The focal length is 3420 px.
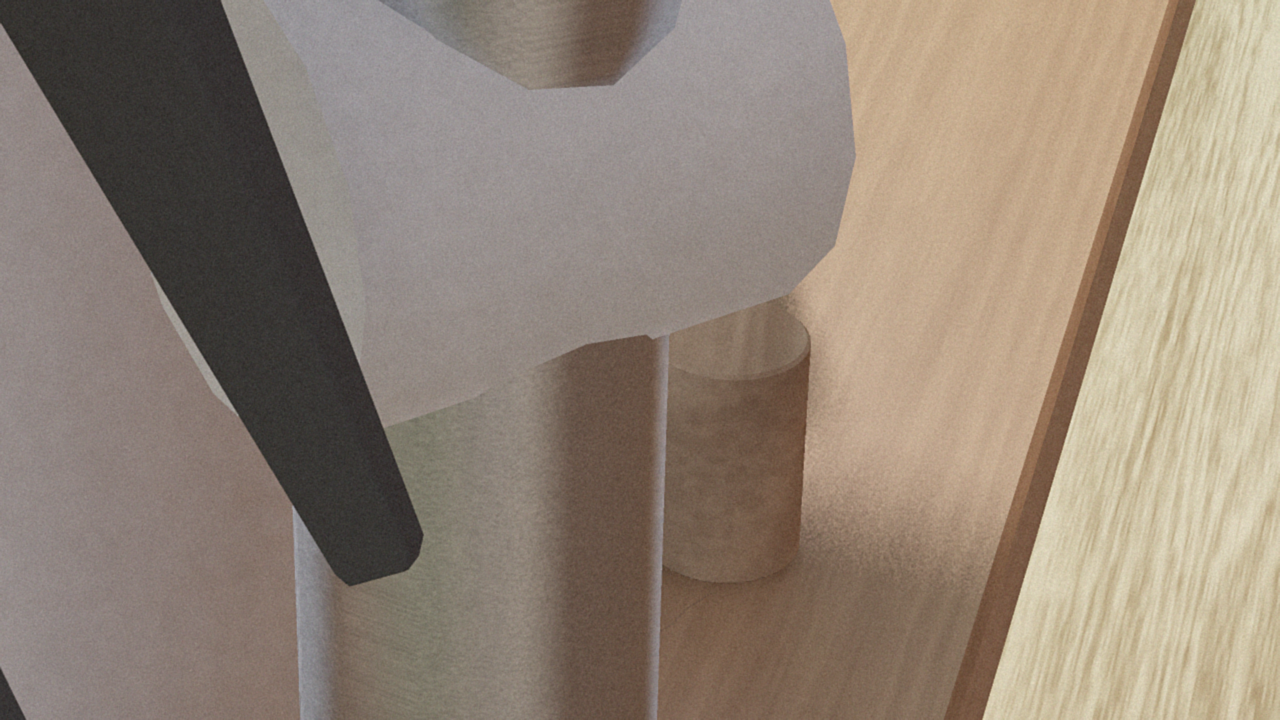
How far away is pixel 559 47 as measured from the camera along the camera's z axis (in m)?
0.355

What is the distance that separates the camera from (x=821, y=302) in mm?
696

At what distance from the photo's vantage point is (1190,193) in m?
2.714

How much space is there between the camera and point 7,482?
452 millimetres

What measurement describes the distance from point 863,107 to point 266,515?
0.924ft

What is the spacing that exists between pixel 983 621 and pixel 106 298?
0.201m

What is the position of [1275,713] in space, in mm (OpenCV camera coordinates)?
(397, 221, 2132)

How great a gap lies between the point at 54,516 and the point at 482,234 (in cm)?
13.2

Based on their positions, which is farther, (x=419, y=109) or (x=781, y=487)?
(x=781, y=487)

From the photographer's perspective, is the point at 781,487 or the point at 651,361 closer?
the point at 651,361

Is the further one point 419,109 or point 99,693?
point 99,693

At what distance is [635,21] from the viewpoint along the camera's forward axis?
0.359 meters

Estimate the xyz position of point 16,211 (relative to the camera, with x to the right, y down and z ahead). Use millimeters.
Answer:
(-80, -19, 438)

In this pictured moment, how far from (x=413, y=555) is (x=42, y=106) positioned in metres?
0.134

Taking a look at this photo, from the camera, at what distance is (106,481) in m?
0.476

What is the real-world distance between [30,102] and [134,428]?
0.062 m

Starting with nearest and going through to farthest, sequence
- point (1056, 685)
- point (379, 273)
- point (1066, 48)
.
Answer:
point (379, 273) → point (1066, 48) → point (1056, 685)

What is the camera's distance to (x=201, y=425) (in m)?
0.498

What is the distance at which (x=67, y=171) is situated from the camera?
44.7 centimetres

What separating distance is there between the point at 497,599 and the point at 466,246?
0.055 m

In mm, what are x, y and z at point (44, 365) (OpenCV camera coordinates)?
(-79, 1, 453)

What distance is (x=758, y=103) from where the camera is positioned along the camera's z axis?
371mm

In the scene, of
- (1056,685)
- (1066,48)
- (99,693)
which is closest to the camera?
(99,693)
